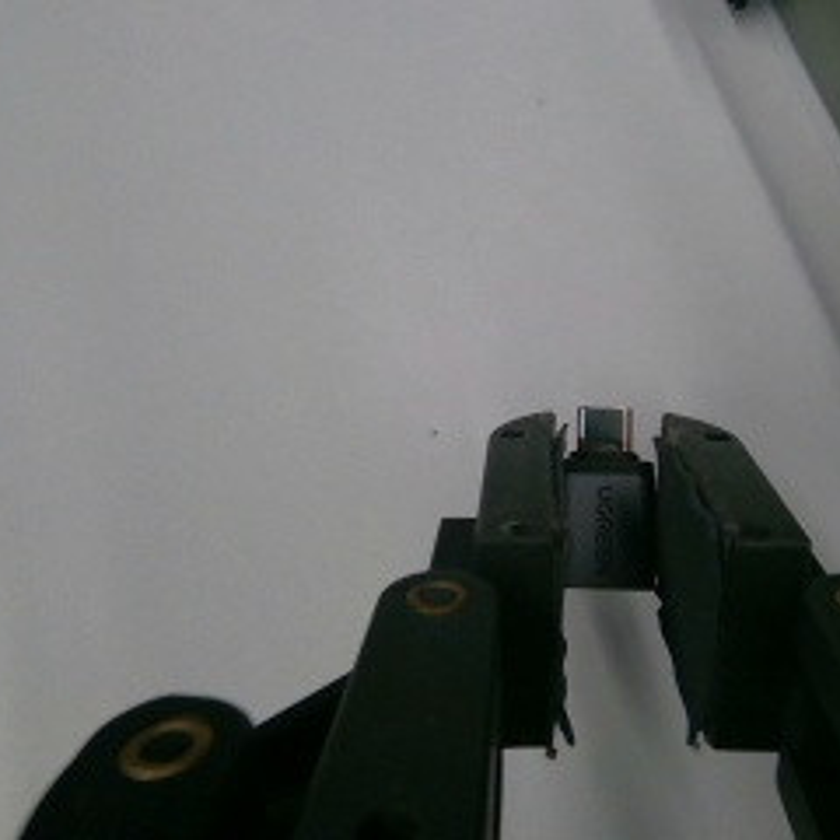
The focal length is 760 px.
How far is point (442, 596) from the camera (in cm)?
6.8
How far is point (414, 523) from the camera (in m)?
0.137
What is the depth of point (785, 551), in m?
0.068
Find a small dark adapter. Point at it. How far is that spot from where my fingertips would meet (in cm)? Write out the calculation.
Where the fingertips would meet: at (591, 464), depth ≈ 11.2 cm
Small dark adapter: at (607, 474), depth ≈ 8.9 cm
Forward = object depth − fingertip depth = 8.9 − 11.2 = -2.3 cm
Right of the fingertips ≈ 0.0 cm
Down from the fingertips ≈ 0.0 cm
Total distance = √(forward² + right² + down²) = √((-2.3)² + 0.0² + 0.0²) = 2.3 cm
